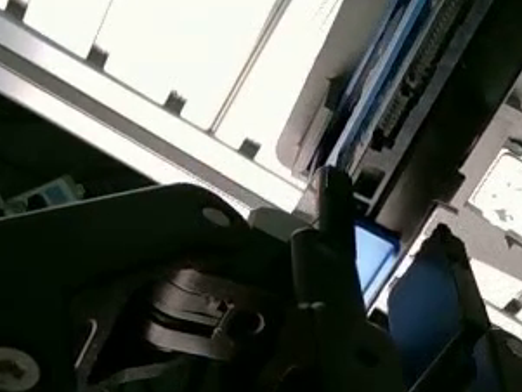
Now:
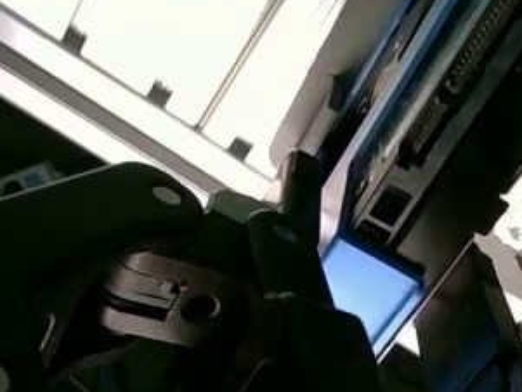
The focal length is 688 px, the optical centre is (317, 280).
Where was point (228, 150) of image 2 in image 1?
[238, 150]
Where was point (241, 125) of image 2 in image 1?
[250, 127]
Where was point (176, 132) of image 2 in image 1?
[191, 137]
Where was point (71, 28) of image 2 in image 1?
[95, 47]
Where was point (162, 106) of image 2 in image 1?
[177, 114]
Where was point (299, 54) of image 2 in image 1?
[298, 61]
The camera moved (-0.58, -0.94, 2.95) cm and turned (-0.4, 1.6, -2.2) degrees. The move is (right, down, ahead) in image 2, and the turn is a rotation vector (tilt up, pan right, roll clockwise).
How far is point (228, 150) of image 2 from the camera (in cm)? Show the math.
In image 1: (238, 150)
Lens distortion: small
With the camera's turn undone = (238, 150) rotated by (0.4, -1.6, 2.2) degrees = (224, 141)
Shift in y = 141 - 150 = -9 px, too small to triangulate
Depth by eye ≈ 29.7 cm
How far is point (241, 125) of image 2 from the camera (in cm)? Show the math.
In image 1: (250, 127)
Lens distortion: small
With the camera's turn undone = (250, 127) rotated by (0.4, -1.6, 2.2) degrees = (236, 119)
Shift in y = 119 - 125 = -6 px, too small to triangulate
Depth by eye ≈ 29.1 cm
